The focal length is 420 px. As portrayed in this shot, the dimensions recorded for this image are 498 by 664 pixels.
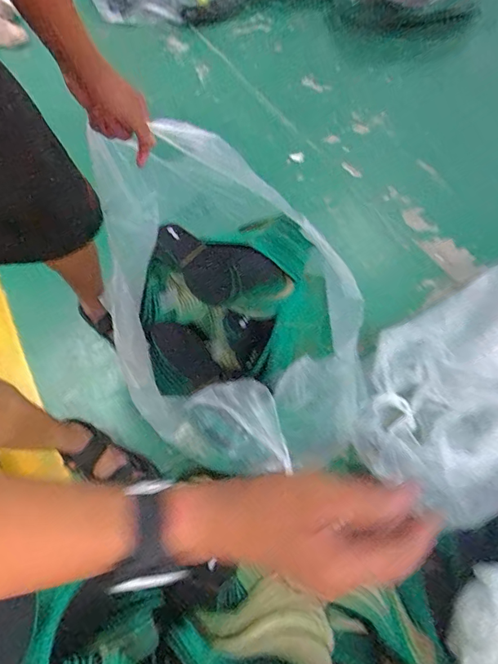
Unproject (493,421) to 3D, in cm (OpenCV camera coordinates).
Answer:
(43.3, 15.9, 74.1)

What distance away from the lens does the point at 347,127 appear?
1388 mm

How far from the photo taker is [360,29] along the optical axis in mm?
1435

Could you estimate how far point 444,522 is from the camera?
2.287 ft

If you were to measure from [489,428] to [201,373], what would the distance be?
0.537m

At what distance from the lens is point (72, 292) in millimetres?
1058

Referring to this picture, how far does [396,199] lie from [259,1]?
101.5 cm

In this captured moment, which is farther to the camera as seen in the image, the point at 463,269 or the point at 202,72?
the point at 202,72

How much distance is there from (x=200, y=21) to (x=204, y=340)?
4.493 feet

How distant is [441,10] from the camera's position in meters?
1.194

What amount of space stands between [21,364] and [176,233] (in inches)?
21.15

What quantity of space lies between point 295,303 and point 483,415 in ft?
1.281

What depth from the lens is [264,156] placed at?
148.8 centimetres

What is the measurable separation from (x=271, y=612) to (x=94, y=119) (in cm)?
75.4

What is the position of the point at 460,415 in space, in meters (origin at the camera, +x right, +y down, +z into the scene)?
(0.389, 0.153, 0.767)

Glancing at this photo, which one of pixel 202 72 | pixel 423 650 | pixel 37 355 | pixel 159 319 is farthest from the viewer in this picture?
pixel 202 72

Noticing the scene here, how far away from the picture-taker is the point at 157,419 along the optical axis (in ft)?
2.110

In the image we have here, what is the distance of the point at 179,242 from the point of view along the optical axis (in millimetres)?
832

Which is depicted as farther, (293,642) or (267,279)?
(267,279)

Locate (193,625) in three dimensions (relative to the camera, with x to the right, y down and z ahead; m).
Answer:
(-0.086, 0.456, 0.650)

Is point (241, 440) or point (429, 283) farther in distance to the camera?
point (429, 283)

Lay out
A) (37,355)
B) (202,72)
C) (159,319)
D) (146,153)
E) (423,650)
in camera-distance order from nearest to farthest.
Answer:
(146,153), (423,650), (159,319), (37,355), (202,72)

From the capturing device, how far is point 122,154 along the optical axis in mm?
630
